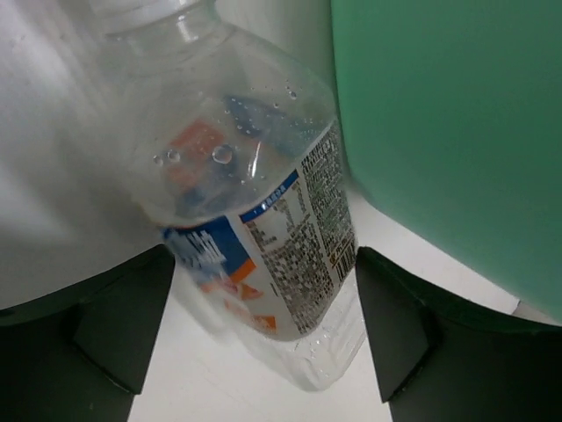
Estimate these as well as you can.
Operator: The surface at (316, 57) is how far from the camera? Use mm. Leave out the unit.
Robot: 162
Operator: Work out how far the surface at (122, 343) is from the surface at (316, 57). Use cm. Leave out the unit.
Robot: 14.3
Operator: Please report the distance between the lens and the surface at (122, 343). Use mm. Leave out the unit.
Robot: 104
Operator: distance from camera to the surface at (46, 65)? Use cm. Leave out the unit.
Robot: 10.6
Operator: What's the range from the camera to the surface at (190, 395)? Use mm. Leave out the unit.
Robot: 222
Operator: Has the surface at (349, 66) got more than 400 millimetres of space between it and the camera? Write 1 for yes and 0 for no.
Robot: 0
